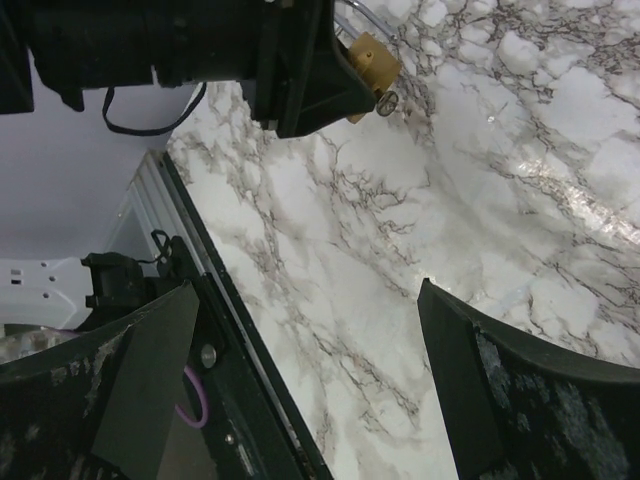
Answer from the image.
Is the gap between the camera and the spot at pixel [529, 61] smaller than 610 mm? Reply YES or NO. YES
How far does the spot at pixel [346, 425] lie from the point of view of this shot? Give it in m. I'd estimate 0.362 m.
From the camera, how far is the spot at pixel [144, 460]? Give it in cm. 10.5 cm from the camera.
